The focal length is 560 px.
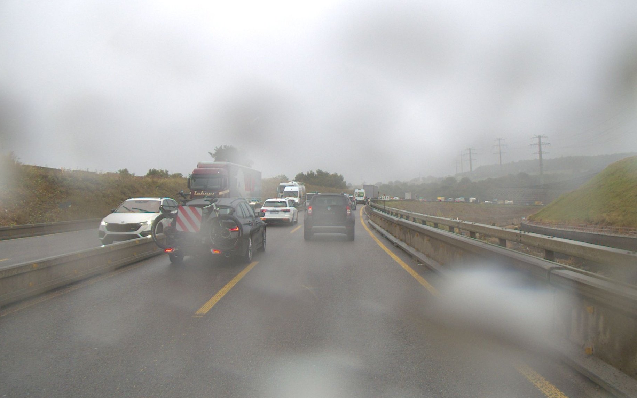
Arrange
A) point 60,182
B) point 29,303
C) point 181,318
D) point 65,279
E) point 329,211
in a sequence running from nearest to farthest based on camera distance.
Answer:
point 181,318 → point 29,303 → point 65,279 → point 329,211 → point 60,182

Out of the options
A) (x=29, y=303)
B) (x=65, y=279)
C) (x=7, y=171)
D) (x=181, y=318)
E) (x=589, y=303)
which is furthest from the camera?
(x=7, y=171)

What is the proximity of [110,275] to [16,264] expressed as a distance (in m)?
2.52

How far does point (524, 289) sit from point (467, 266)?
2.12 metres

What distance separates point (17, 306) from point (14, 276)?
68cm

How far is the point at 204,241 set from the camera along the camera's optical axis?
10995 millimetres

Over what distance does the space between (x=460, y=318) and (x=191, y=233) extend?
5785 mm

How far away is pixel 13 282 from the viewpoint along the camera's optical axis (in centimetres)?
795

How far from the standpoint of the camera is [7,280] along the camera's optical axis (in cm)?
786

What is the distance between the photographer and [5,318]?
23.2ft

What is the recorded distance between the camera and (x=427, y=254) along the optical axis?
11.9 metres

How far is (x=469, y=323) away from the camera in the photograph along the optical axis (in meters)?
6.79

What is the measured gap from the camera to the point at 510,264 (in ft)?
21.9

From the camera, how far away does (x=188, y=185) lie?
79.1m

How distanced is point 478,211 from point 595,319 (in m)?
4.59

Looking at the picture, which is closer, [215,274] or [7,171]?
[215,274]

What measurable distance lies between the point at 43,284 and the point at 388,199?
2377 centimetres

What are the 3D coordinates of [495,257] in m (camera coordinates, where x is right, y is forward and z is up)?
(2.35, 7.45, -0.75)

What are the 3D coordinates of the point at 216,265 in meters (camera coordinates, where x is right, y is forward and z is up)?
(-1.99, 10.96, -1.24)

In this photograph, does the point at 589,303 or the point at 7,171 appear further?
the point at 7,171

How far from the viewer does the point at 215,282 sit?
35.8 feet

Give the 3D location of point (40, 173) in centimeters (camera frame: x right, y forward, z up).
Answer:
(-1952, 3964, 173)

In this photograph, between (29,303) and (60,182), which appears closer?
(29,303)
